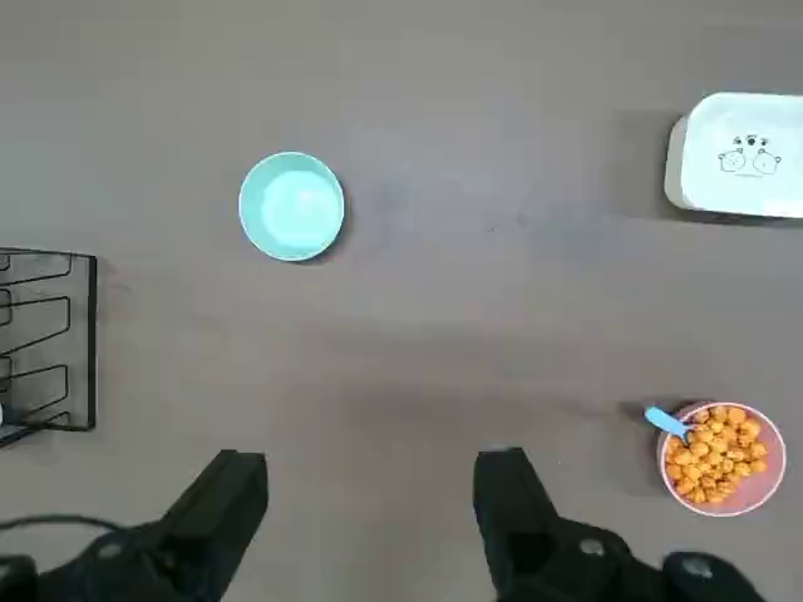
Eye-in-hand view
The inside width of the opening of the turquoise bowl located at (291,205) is 4.4 in.
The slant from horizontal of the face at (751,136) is 2 degrees.
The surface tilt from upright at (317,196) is 87 degrees.
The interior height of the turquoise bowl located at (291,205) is 1.5 in.
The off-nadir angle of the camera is 7 degrees.
